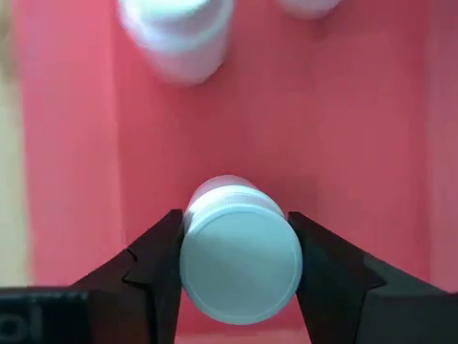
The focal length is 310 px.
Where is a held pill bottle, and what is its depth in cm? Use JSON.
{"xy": [238, 250], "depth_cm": 8.7}
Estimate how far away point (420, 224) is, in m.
0.168
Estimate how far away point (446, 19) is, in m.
0.165
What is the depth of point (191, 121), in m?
0.166
